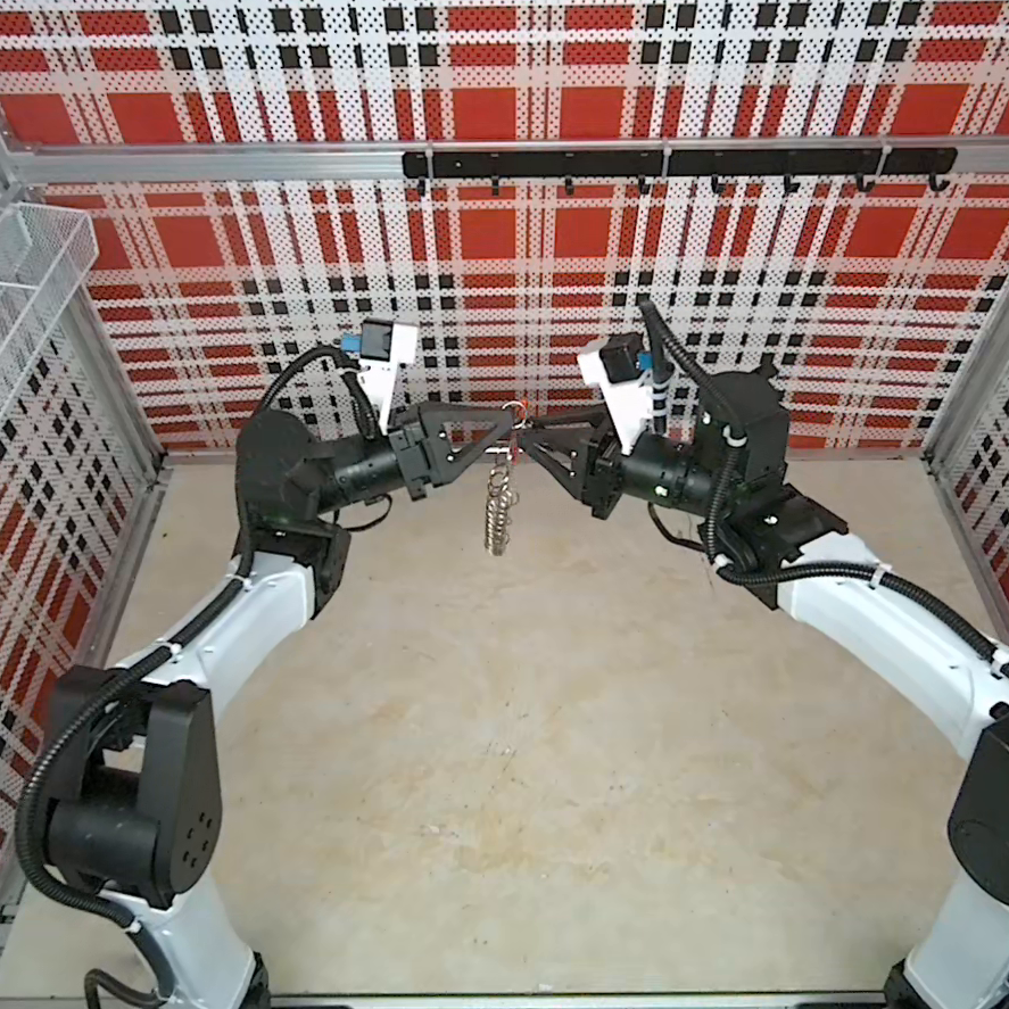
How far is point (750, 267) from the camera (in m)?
1.066
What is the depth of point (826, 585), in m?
0.582
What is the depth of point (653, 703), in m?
1.016
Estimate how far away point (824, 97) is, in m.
0.890
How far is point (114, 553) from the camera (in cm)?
119.9
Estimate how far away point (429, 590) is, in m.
1.087
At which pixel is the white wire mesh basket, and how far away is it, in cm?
(42, 251), 93.7 cm
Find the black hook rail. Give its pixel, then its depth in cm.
(571, 164), 91.0 cm
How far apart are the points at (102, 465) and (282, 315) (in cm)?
34.1
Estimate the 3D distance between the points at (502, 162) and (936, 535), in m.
0.766
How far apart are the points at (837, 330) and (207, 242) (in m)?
0.833
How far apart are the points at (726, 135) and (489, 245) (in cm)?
30.1
